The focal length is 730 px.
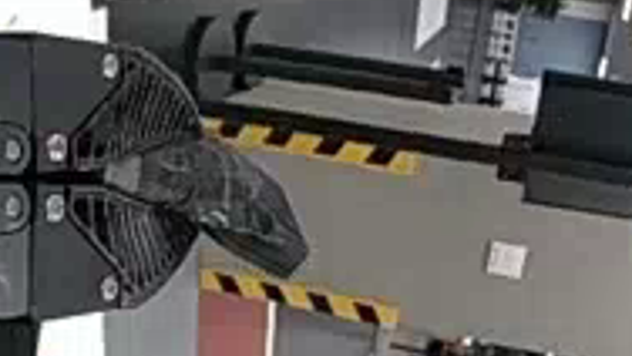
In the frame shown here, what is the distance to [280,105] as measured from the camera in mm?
2854

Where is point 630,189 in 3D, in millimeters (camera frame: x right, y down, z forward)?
(742, 28, 1631)

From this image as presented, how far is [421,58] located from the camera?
286.53 inches

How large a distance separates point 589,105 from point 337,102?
4.516 ft

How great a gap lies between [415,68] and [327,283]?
85.9 cm

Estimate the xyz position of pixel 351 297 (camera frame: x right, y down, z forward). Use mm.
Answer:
(140, 445, 2725)

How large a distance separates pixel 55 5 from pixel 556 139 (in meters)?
1.27

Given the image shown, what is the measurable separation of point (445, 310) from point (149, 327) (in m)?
1.04

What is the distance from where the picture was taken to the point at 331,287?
2736 millimetres

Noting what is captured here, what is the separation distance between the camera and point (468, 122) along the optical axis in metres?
2.83

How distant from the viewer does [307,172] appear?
2621 mm

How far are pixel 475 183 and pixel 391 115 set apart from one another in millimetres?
515

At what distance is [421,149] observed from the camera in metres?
1.72

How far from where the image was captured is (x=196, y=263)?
9.478 ft

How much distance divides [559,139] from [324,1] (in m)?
2.42

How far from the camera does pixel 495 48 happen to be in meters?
11.85

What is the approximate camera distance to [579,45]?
476.29 inches

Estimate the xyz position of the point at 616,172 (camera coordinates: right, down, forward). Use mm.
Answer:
(684, -12, 1575)
